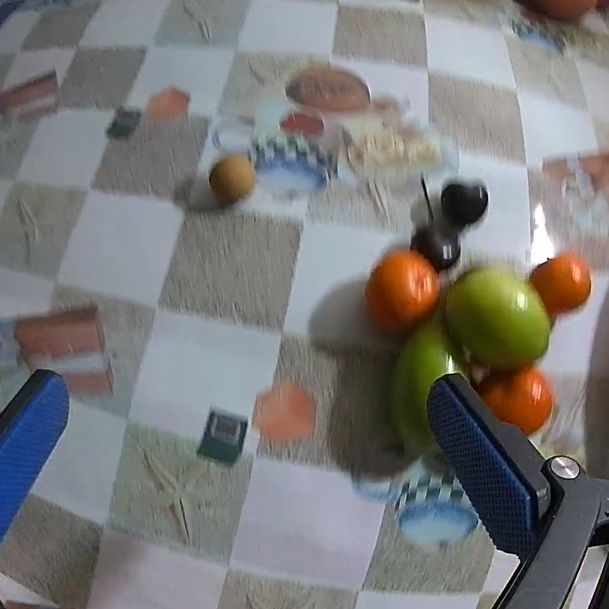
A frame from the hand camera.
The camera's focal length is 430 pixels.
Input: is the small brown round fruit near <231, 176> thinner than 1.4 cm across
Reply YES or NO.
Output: NO
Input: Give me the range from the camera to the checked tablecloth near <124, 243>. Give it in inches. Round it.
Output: 10
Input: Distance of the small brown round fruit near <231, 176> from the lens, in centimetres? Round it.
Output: 22
